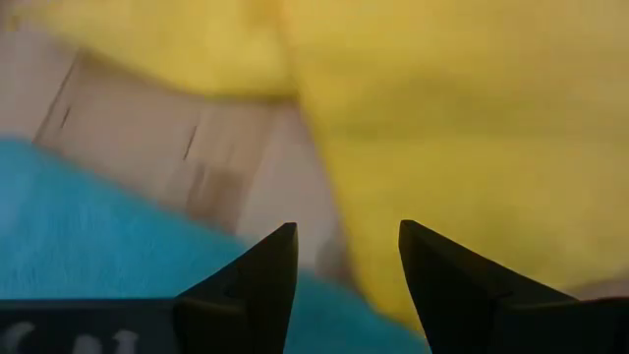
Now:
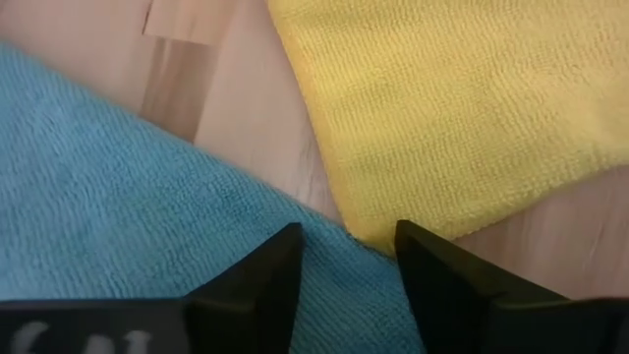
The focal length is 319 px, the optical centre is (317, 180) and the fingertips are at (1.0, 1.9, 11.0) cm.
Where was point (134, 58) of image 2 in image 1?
[175, 180]
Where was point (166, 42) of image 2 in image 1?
[205, 169]
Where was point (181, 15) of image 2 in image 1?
[220, 147]
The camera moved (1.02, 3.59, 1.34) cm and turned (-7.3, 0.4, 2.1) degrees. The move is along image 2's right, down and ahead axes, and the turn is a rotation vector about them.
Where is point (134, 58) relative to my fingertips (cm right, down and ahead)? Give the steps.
Same point in image 1: (175, 180)
Lens distortion: small
Without the rotation = (175, 180) rotated by (7.3, -0.4, -2.1) degrees = (171, 144)
Shift in y = 144 − 58 = 86 px
Pixels from centre = 144 − 180 = -36 px
Depth = (focal length × move down − pixels from centre × move ahead) ÷ shift = (319 × 3.59 − (-36) × 1.34) ÷ 86 = (1145.21 − (-48.24)) ÷ 86 = 1193.45 ÷ 86 = 13.9 cm
Right of the camera = (x − centre x) × depth ÷ focal length = (134 − 317) × 13.9 ÷ 319 = -8.0 cm
Down from the camera = (y − centre y) × depth ÷ focal length = (58 − 180) × 13.9 ÷ 319 = -5.3 cm
Offset = (right, down, depth) − fingertips = (-8.0, -5.3, 13.9) − (1.0, 1.9, 11.0) = (-9.0, -7.2, 2.9) cm
Between the fingers? no
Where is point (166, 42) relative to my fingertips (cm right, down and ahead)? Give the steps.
Same point in image 1: (205, 169)
Lens distortion: small
Without the rotation = (205, 169) rotated by (7.3, -0.4, -2.1) degrees = (200, 132)
Shift in y = 132 − 42 = 90 px
Pixels from centre = 132 − 180 = -48 px
Depth = (focal length × move down − pixels from centre × move ahead) ÷ shift = (319 × 3.59 − (-48) × 1.34) ÷ 90 = (1145.21 − (-64.32)) ÷ 90 = 1209.53 ÷ 90 = 13.4 cm
Right of the camera = (x − centre x) × depth ÷ focal length = (166 − 317) × 13.4 ÷ 319 = -6.3 cm
Down from the camera = (y − centre y) × depth ÷ focal length = (42 − 180) × 13.4 ÷ 319 = -5.8 cm
Offset = (right, down, depth) − fingertips = (-6.3, -5.8, 13.4) − (1.0, 1.9, 11.0) = (-7.3, -7.7, 2.4) cm
Between the fingers? no
